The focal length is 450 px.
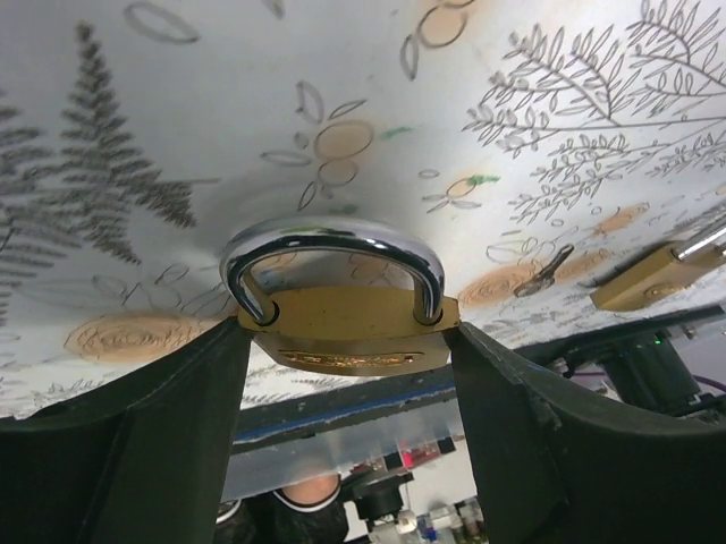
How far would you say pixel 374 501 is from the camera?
98.1cm

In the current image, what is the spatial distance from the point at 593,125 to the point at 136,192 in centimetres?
11.3

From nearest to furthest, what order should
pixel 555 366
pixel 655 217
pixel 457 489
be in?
1. pixel 655 217
2. pixel 555 366
3. pixel 457 489

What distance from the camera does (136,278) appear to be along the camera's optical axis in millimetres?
116

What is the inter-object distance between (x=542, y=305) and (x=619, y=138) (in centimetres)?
13.4

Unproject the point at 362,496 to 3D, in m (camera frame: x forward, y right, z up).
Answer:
(0.981, 0.019, -0.490)

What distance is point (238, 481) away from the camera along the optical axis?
516 millimetres

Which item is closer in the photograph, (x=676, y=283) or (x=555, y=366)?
(x=676, y=283)

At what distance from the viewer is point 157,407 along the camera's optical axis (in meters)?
0.08

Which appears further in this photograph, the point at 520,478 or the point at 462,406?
the point at 462,406

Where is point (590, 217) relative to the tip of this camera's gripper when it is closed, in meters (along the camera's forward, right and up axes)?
(0.014, 0.089, 0.040)

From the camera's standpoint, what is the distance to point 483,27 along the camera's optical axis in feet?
0.27

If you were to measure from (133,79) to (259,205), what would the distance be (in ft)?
0.13

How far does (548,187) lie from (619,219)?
58 mm

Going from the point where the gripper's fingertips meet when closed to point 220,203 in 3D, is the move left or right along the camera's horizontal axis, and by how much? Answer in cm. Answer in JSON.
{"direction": "left", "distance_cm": 2.9}

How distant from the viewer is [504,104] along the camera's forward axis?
0.10 meters

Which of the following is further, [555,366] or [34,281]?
[555,366]

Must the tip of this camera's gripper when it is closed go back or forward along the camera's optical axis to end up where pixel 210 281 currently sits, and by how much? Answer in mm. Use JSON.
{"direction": "back", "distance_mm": 21}

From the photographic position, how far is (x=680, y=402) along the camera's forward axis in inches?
14.61

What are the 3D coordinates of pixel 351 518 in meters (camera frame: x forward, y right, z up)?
(1.025, -0.007, -0.562)

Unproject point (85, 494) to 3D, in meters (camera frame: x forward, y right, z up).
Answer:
(0.061, -0.037, -0.030)

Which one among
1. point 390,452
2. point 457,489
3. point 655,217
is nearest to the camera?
point 655,217

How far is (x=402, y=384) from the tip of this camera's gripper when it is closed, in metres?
0.18

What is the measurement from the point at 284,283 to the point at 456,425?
60.5 cm

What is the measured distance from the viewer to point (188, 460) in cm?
9.8

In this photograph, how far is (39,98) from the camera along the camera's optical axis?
0.225ft

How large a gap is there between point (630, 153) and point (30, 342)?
187mm
